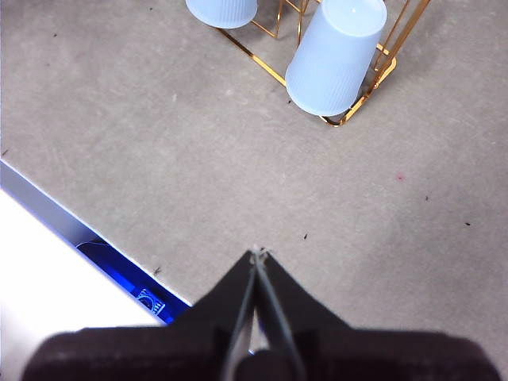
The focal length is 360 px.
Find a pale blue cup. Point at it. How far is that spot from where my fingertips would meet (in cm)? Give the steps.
Where the fingertips would meet: pixel (263, 275), depth: about 12.3 cm
Pale blue cup: pixel (329, 67), depth: about 33.0 cm
Forward = object depth - fingertip depth = 33.0 - 12.3 = 20.7 cm
Right of the fingertips: about 6.2 cm
Down from the fingertips: about -14.2 cm
Straight-line distance = sqrt(forward^2 + right^2 + down^2) = sqrt(20.7^2 + 6.2^2 + (-14.2)^2) = 25.9 cm
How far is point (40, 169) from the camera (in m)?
0.40
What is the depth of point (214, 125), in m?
0.42
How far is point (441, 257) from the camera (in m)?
0.40
